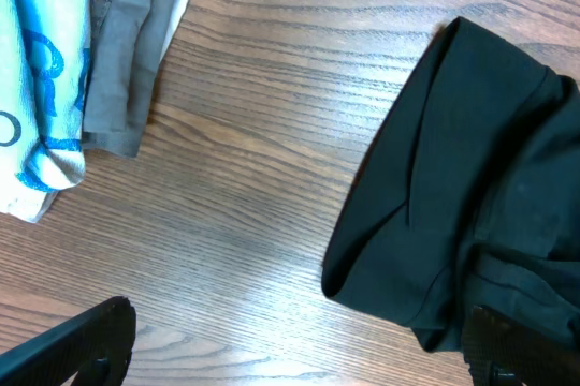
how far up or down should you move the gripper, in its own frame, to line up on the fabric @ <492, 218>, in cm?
down by 4.1

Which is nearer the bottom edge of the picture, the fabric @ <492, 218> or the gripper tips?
the gripper tips

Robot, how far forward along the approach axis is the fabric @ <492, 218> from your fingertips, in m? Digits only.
0.126

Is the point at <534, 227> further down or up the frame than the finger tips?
up

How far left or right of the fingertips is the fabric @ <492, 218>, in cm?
right by 12.4

